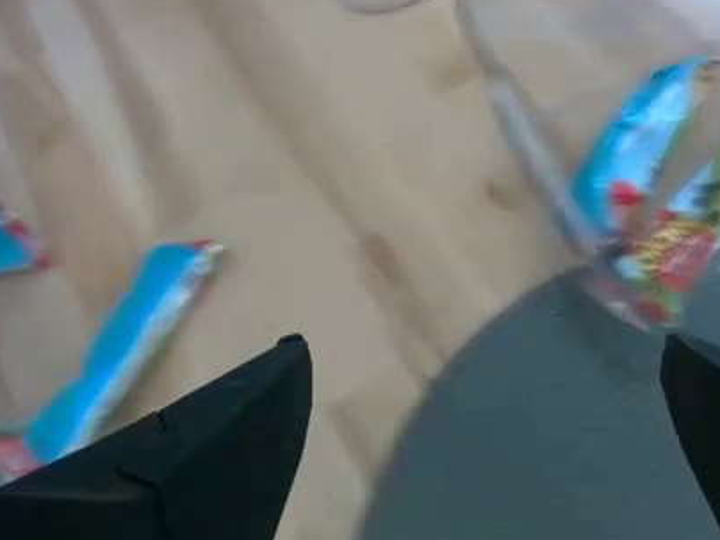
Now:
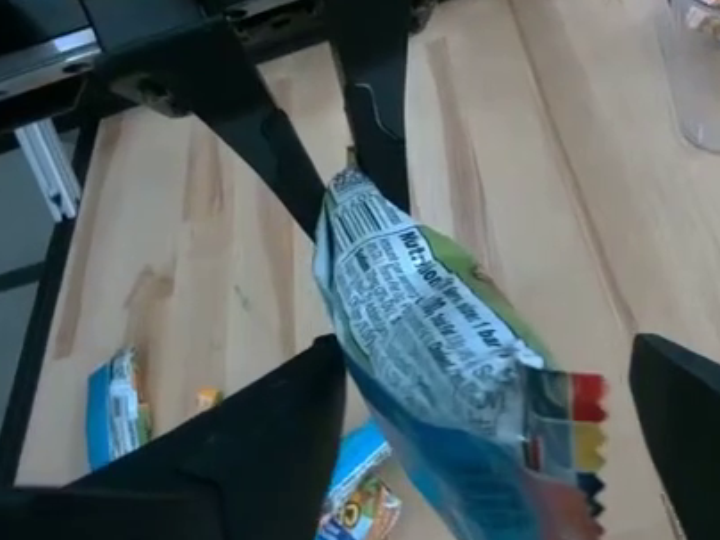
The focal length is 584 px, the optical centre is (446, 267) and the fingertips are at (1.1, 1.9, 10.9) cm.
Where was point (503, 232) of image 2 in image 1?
[188, 144]
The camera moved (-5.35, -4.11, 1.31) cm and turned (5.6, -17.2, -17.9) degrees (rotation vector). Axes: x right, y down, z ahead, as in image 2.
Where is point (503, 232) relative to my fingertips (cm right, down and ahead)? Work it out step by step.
In image 1: (188, 144)
Lens distortion: small
Corrected for the turn = (188, 144) rotated by (-5.6, 17.2, 17.9) degrees = (415, 168)
Shift in x = 415 - 503 = -88 px
Pixels from centre = 415 - 446 = -31 px
Depth = (focal length * move right - pixels from centre * move ahead) / shift = (584 * (-5.35) - (-31) * 1.31) / (-88) = (-3124.4 - (-40.61)) / (-88) = -3083.79 / (-88) = 35.0 cm
Right of the camera = (x - centre x) * depth / focal length = (503 - 446) * 35.0 / 584 = 3.4 cm
Down from the camera = (y - centre y) * depth / focal length = (232 - 267) * 35.0 / 584 = -2.1 cm
From the fingertips = (right, down, depth) - fingertips = (3.4, -2.1, 35.0) - (1.1, 1.9, 10.9) = (2.3, -4.0, 24.1) cm
Would closing now pinch that exact spot? no
